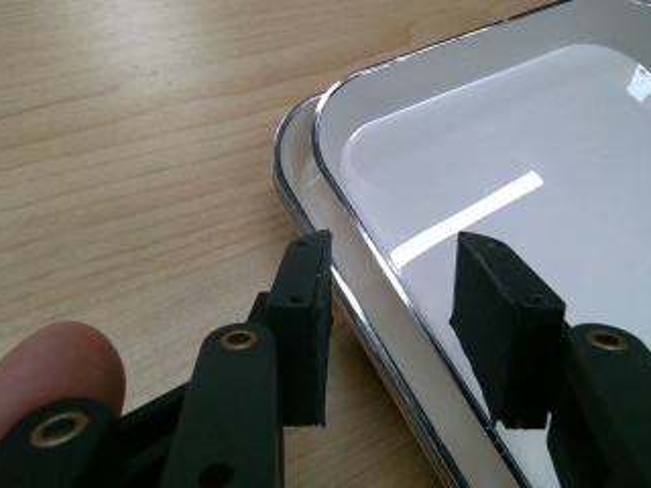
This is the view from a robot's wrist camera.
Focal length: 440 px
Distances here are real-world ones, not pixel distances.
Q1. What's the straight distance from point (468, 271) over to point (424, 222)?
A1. 6.0 cm

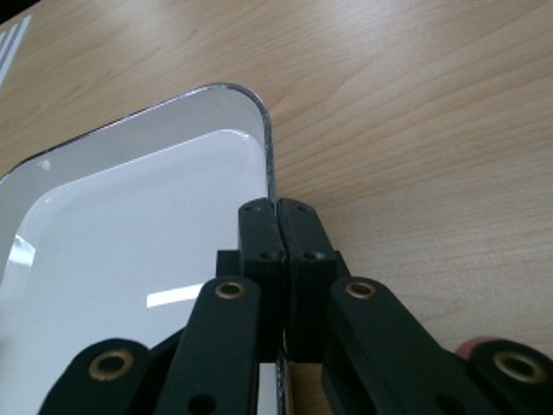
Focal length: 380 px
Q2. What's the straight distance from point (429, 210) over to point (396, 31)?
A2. 10.6 cm

